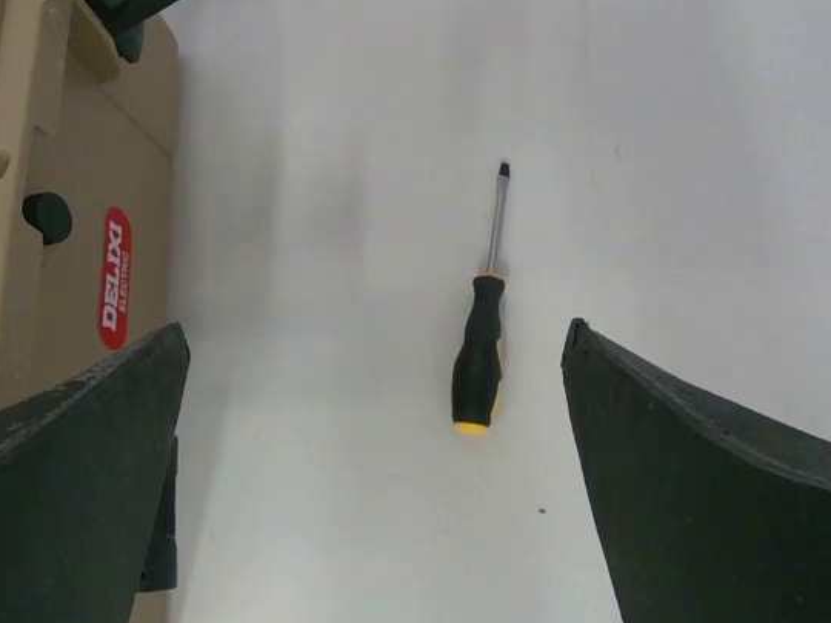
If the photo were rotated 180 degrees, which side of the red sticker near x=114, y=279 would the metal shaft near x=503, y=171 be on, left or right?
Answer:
left
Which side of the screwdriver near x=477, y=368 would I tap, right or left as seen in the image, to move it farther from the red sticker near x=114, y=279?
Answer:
left
